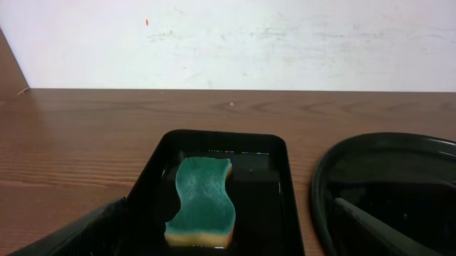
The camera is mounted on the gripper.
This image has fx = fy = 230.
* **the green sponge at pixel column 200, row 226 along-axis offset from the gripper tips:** 10 centimeters
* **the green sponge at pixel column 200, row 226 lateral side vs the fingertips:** Left
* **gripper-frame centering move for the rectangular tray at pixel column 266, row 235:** 4 centimeters right, then 15 centimeters down
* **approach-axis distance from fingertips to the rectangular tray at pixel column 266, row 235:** 11 centimeters
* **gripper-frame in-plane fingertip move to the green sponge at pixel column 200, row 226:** 3 centimeters left, then 12 centimeters down
